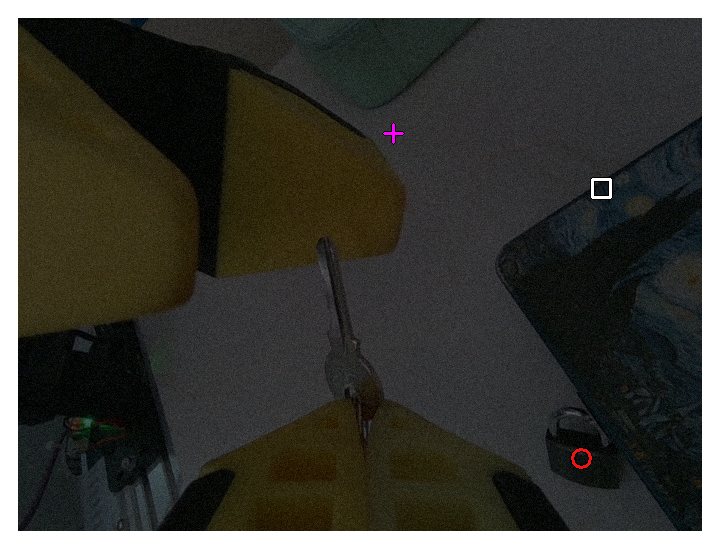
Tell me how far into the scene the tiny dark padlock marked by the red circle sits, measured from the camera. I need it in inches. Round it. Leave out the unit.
8

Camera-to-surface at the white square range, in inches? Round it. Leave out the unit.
8

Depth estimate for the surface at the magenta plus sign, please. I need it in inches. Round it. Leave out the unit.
16

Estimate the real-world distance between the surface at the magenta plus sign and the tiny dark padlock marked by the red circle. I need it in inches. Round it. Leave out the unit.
12

